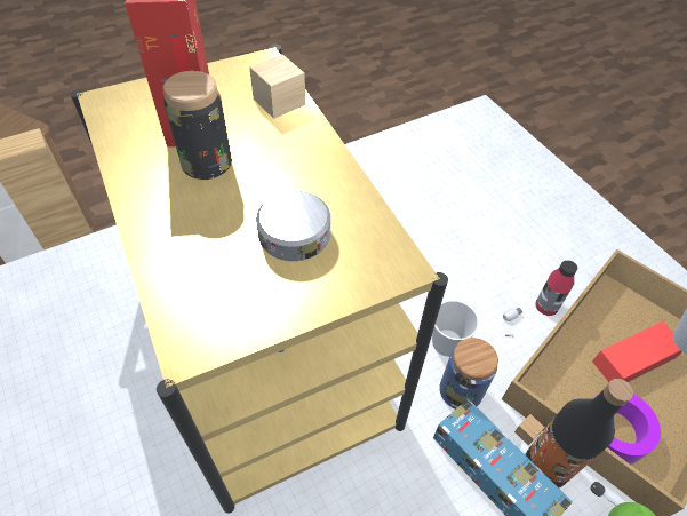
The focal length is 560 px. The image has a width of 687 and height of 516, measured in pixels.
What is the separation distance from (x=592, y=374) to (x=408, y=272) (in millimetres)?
602

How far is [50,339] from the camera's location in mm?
1062

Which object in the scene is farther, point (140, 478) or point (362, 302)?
point (140, 478)

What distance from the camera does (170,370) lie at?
0.550 m

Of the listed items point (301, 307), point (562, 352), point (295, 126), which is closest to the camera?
point (301, 307)

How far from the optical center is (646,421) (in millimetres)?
939

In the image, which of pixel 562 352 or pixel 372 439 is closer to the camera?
pixel 372 439

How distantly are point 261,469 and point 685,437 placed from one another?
73.4cm

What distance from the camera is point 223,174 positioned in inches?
28.34

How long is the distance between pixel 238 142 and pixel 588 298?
79.2 centimetres

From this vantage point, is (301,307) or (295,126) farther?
(295,126)

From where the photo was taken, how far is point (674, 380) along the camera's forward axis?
1.036 m

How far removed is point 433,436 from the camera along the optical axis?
95.4cm

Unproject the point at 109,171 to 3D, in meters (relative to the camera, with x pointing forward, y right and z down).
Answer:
(0.719, -0.302, -0.112)

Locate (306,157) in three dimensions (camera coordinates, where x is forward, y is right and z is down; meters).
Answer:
(0.744, -0.049, -0.134)

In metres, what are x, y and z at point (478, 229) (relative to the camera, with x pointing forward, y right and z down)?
(1.258, 0.306, -0.065)

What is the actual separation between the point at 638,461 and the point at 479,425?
0.944 ft

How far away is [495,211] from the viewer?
1294 millimetres

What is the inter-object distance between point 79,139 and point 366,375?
2.087m

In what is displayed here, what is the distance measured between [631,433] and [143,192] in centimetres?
89.1

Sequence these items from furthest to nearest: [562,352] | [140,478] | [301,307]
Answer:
[562,352]
[140,478]
[301,307]

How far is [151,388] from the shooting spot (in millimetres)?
1006

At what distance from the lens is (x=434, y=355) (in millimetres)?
1060
